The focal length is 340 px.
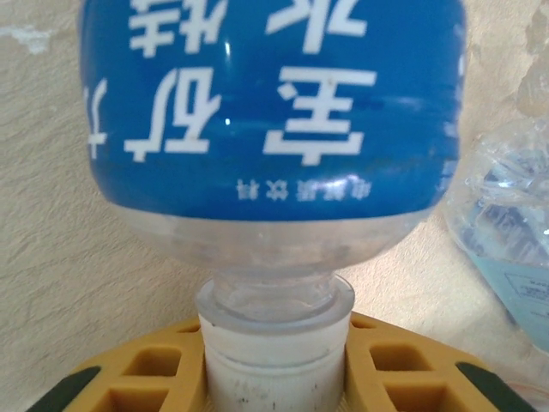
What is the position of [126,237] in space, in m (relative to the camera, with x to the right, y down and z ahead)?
(-0.037, 0.009, 0.085)

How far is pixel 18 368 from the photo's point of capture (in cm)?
7.8

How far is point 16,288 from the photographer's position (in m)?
0.076

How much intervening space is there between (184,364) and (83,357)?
0.122ft

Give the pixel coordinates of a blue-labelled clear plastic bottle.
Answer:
[273,112]

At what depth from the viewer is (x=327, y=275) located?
0.214ft

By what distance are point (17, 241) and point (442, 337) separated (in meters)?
0.153

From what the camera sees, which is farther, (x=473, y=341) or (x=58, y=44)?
(x=473, y=341)

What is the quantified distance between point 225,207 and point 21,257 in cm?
5.9

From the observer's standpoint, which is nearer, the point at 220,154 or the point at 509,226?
the point at 220,154

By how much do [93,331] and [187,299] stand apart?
24 millimetres

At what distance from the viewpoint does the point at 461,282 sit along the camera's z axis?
0.142 metres

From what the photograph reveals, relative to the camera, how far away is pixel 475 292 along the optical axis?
147mm

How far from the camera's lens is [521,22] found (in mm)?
143

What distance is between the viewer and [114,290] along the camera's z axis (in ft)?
0.279

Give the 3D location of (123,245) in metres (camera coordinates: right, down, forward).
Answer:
(-0.038, 0.011, 0.085)

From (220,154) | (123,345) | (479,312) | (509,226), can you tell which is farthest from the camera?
(479,312)

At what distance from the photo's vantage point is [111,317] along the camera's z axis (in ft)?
0.280
